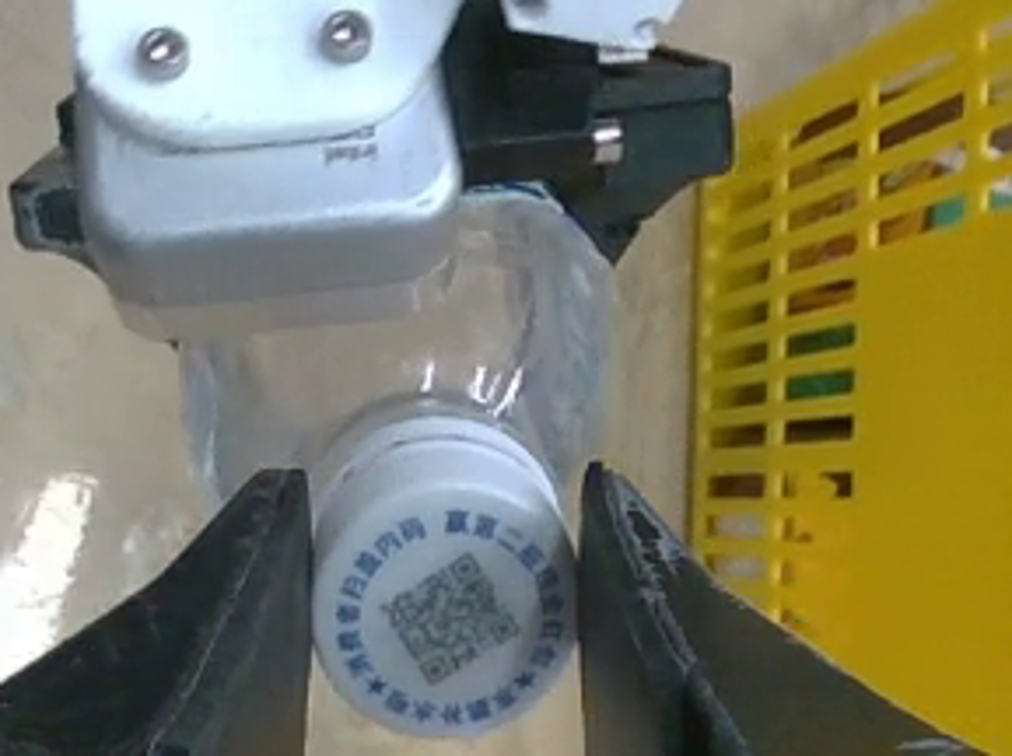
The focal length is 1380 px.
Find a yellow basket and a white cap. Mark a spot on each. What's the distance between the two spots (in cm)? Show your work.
Yellow basket: at (947, 376), depth ≈ 39.3 cm
White cap: at (442, 544), depth ≈ 13.4 cm
Gap across the image ≈ 14.1 cm
Depth gap = 39.3 − 13.4 = 25.9 cm
Total distance = √(gap across the image² + depth gap²) = √(14.1² + 25.9²) = 29.5 cm
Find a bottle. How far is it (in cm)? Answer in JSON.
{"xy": [442, 428], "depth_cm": 14.3}
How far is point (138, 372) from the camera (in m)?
0.449
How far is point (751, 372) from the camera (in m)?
0.488
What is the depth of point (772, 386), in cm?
47.7
